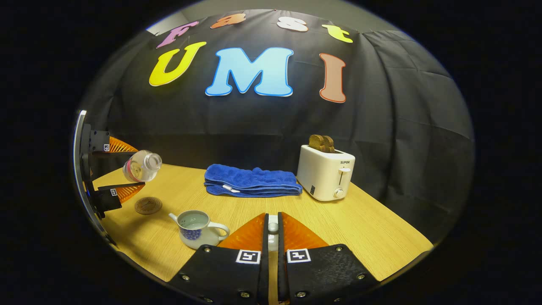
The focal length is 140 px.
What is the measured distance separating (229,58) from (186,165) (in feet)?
2.091

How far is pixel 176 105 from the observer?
0.494m

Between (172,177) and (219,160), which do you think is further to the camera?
(219,160)

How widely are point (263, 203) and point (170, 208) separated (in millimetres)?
276

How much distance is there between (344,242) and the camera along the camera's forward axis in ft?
0.664

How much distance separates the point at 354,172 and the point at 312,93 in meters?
0.493

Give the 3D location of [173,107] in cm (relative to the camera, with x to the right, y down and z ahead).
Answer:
(-47.6, -26.7, 49.5)

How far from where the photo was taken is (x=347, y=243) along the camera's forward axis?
19.7cm

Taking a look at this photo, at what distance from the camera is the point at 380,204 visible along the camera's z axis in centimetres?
33.1

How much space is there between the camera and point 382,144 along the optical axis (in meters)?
0.512

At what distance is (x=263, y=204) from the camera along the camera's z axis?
37.7 centimetres

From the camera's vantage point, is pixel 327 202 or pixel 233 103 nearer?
pixel 327 202

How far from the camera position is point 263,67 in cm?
49.2

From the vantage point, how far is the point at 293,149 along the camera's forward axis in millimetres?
603

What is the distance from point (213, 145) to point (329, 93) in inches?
23.95

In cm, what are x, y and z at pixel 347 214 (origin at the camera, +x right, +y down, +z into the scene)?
(21.7, 19.0, 31.2)

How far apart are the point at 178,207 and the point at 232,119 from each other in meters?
0.435

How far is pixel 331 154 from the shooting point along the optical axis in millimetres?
372

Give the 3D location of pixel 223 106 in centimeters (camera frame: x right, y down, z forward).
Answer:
(-20.6, -24.4, 52.5)

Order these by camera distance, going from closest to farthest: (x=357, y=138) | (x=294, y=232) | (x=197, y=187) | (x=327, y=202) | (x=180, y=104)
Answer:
(x=294, y=232), (x=327, y=202), (x=197, y=187), (x=180, y=104), (x=357, y=138)

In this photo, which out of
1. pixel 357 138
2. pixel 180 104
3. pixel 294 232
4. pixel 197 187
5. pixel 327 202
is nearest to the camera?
pixel 294 232

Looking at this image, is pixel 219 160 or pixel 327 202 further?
pixel 219 160

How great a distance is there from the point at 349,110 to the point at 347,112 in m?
0.026
